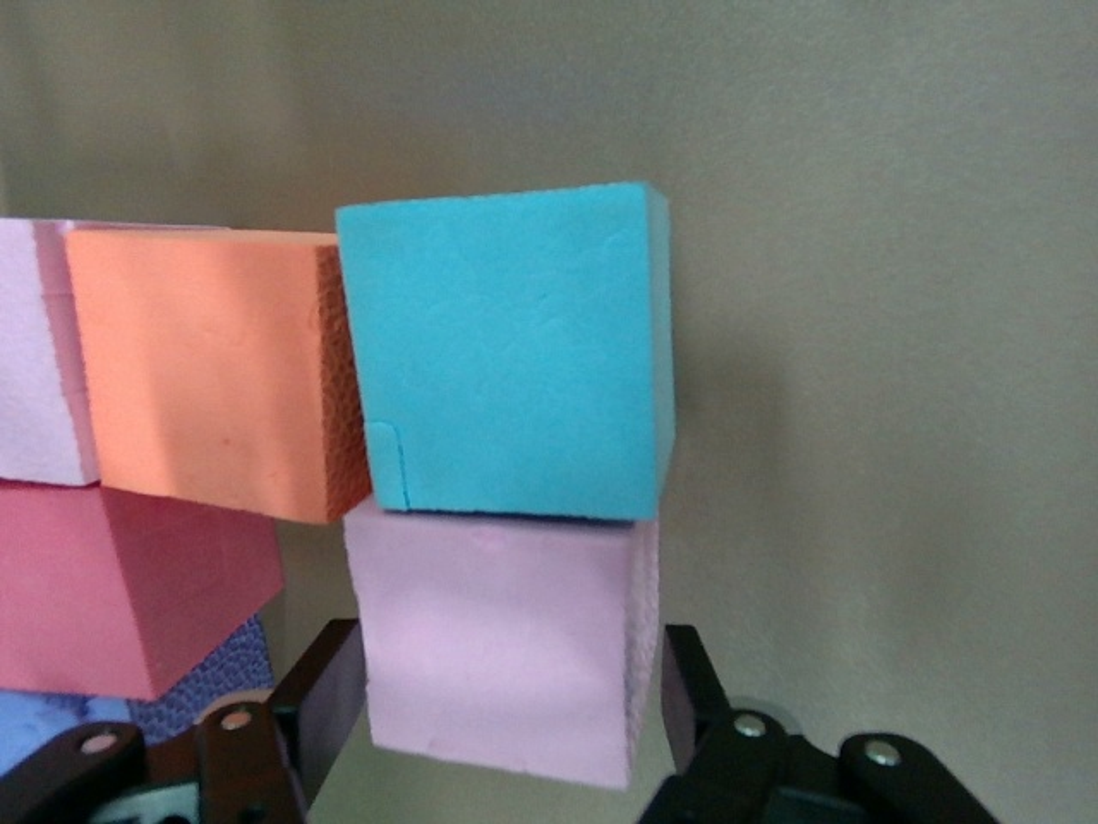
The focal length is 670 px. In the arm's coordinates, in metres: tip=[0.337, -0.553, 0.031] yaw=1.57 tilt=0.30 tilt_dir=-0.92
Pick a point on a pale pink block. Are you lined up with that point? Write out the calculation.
Pale pink block: at (498, 644)
Where the gripper would land: (512, 670)
Error right in the picture ≈ 0.004 m
Error up in the picture ≈ 0.022 m
Picture right, in the arm's axes = (cos(yaw), sin(yaw)) = (cos(1.57), sin(1.57)) = (0.001, 1.000)
Picture up, in the arm's axes = (-sin(yaw), cos(yaw)) = (-1.000, 0.001)
Move = error right · picture right + error up · picture up = 0.004 · (0.001, 1.000) + 0.022 · (-1.000, 0.001) = (-0.022, 0.004) m
Target = tip + move = (0.337, -0.553) + (-0.022, 0.004) = (0.315, -0.549) m
Length of the move = √((-0.022)² + 0.004²) = 0.022 m
Lined up (within 0.02 m)? 0.022 ≥ 0.02, so no
